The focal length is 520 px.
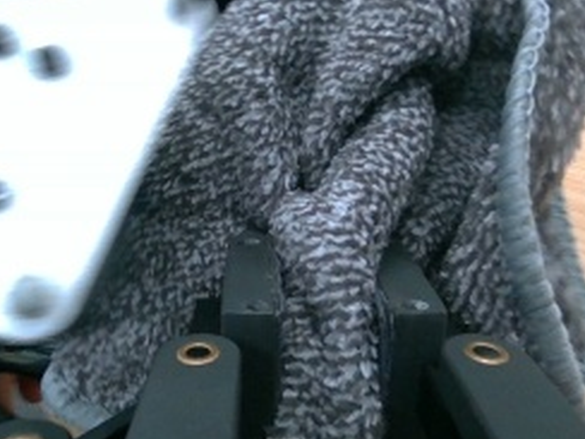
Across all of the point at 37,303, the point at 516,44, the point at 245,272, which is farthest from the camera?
the point at 516,44

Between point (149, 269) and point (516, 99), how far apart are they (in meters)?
0.07

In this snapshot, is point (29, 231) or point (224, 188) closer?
point (29, 231)

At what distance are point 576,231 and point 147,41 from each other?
0.23 metres

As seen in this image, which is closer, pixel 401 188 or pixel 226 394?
pixel 226 394

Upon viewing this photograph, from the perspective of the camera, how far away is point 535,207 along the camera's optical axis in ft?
0.35

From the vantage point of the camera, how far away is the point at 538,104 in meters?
0.10

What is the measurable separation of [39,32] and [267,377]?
59mm

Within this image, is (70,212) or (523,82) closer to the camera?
(70,212)

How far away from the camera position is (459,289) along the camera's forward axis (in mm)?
99

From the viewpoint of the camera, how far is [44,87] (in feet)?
0.23

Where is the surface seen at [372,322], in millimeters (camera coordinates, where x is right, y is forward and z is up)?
(13, 84, -17)

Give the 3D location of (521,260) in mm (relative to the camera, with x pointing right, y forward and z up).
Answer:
(41, 96, -7)

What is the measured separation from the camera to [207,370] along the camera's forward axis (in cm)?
6.8

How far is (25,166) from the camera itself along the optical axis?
65 millimetres

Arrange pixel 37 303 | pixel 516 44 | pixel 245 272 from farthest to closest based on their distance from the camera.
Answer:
pixel 516 44 → pixel 245 272 → pixel 37 303

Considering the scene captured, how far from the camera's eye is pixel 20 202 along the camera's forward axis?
0.06 m

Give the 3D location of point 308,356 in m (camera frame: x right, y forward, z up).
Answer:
(0.002, 0.082, -0.022)

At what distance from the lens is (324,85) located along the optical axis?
0.10m

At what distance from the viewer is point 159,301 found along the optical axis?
96 mm

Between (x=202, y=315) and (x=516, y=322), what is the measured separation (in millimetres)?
58

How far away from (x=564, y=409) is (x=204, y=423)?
4.4 cm
